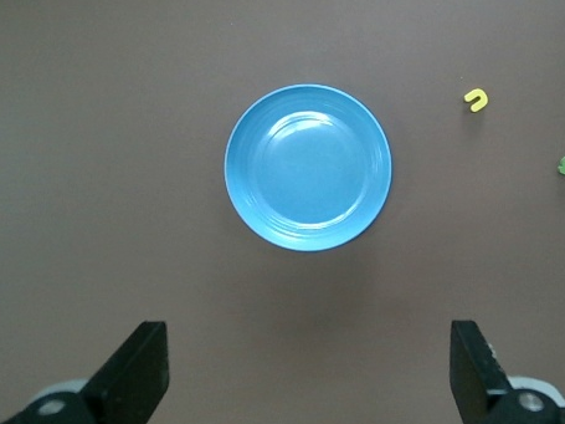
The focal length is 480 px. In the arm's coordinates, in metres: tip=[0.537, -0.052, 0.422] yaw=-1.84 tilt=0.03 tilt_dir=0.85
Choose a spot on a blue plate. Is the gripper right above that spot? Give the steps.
Blue plate: pixel (307, 168)
Going straight down, the gripper lands at: (342, 175)
Error right in the image ≈ -0.043 m
Error up in the image ≈ 0.009 m
Image right, in the arm's axes = (cos(yaw), sin(yaw)) = (cos(-1.84), sin(-1.84)) = (-0.266, -0.964)
Image up, in the arm's axes = (-sin(yaw), cos(yaw)) = (0.964, -0.266)
Move = error right × image right + error up × image up = -0.043 × (-0.266, -0.964) + 0.009 × (0.964, -0.266) = (0.020, 0.039) m
Goal = tip + move = (0.537, -0.052) + (0.020, 0.039) = (0.557, -0.013) m
Length of the move = √(0.020² + 0.039²) = 0.044 m
Lined up (within 0.02 m)? 0.044 ≥ 0.02, so no
